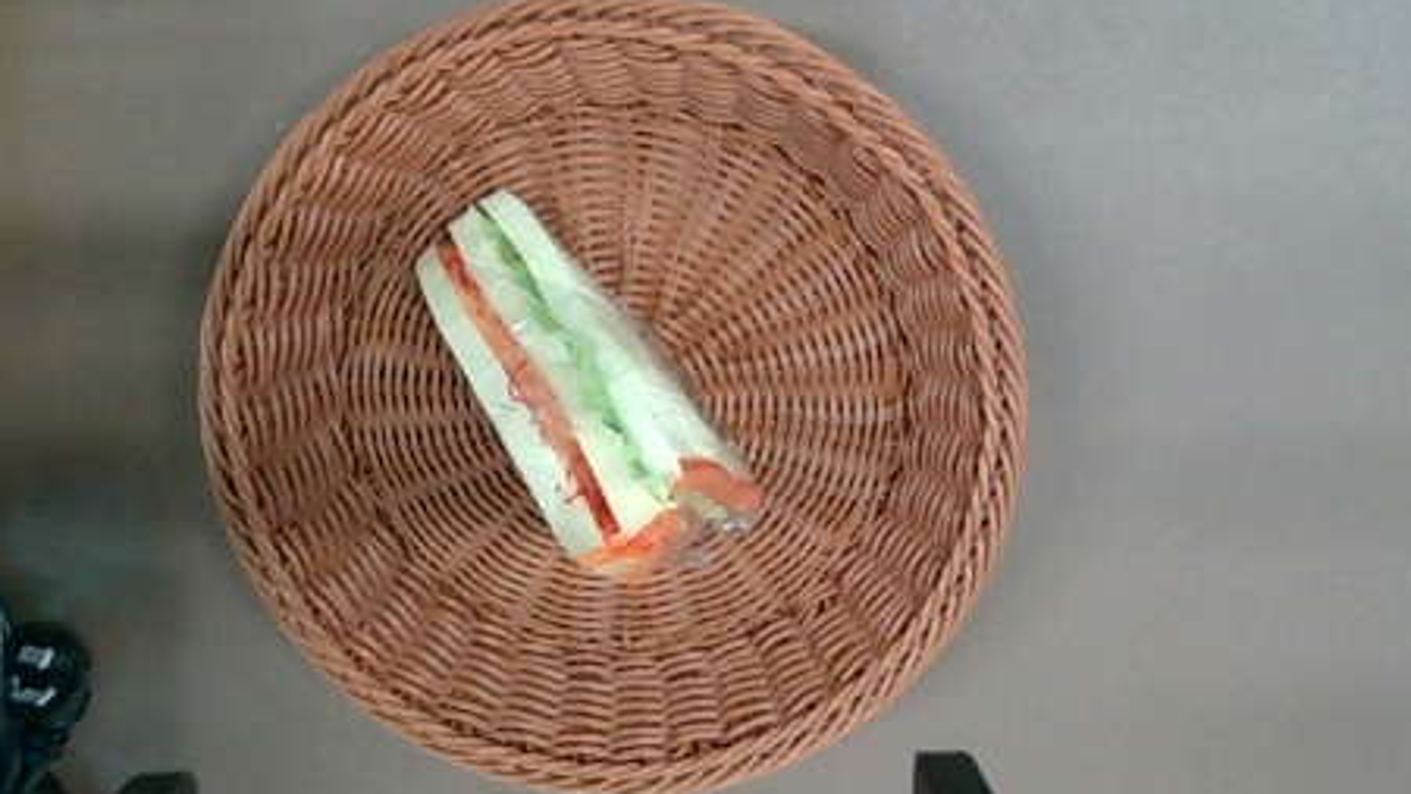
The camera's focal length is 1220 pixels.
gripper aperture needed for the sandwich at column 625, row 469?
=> approximately 5.8 centimetres
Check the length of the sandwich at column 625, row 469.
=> approximately 14.3 centimetres
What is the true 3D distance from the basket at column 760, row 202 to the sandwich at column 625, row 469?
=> approximately 13.2 centimetres
